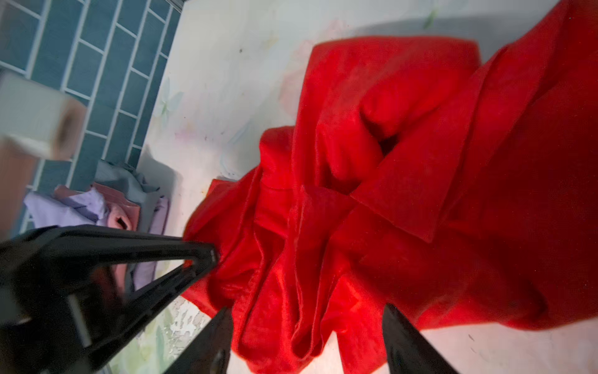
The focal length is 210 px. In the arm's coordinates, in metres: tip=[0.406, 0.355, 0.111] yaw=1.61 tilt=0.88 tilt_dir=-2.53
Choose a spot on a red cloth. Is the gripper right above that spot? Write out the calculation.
Red cloth: at (482, 150)
Going straight down, the gripper lands at: (341, 294)
Error right in the picture ≈ 0.081 m
Error up in the picture ≈ 0.075 m
Picture right, in the arm's axes = (cos(yaw), sin(yaw)) = (cos(1.61), sin(1.61)) = (-0.039, 0.999)
Picture up, in the arm's axes = (-sin(yaw), cos(yaw)) = (-0.999, -0.039)
Move = error right × picture right + error up × picture up = 0.081 × (-0.039, 0.999) + 0.075 × (-0.999, -0.039) = (-0.078, 0.078) m
Target = tip + move = (0.406, 0.355) + (-0.078, 0.078) = (0.328, 0.433) m
Length of the move = √((-0.078)² + 0.078²) = 0.110 m
Lined up (within 0.02 m)? 0.110 ≥ 0.02, so no
